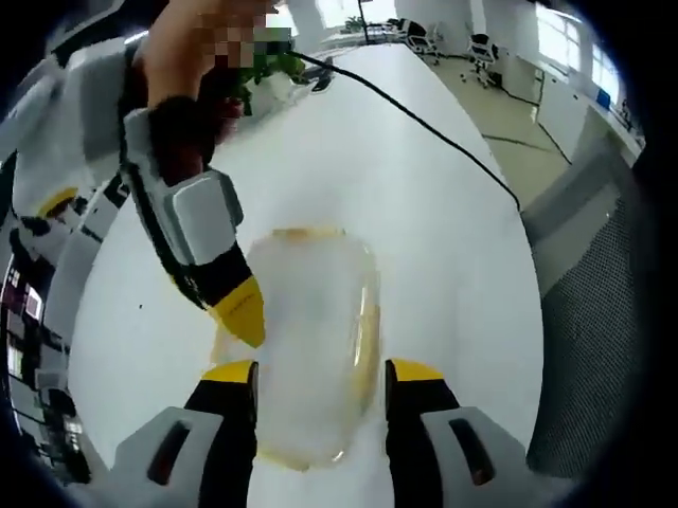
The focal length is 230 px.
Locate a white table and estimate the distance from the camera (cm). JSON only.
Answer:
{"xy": [445, 233], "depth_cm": 22.6}

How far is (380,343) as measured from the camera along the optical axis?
194 millimetres

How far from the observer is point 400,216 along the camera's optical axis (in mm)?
256

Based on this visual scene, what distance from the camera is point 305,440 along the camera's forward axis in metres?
0.164

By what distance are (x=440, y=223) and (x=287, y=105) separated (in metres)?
0.559

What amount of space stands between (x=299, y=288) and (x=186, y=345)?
0.197 metres

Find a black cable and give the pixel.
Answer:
(424, 123)

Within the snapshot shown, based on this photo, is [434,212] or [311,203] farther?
[311,203]

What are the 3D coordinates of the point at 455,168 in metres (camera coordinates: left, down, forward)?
(-0.173, -0.125, 0.267)

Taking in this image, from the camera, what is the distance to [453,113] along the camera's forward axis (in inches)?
13.22

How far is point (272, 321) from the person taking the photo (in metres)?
0.237

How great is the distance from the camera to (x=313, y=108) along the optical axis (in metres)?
0.495

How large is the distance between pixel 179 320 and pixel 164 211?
1.005ft

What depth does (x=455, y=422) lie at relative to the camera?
0.164 feet

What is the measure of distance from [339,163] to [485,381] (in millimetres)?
351

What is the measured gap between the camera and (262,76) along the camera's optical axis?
42.0 cm

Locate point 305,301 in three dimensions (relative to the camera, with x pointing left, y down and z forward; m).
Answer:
(0.029, 0.048, 0.237)

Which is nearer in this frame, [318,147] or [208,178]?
[208,178]

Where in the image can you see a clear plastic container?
[307,339]

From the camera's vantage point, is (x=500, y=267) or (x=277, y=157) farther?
(x=277, y=157)
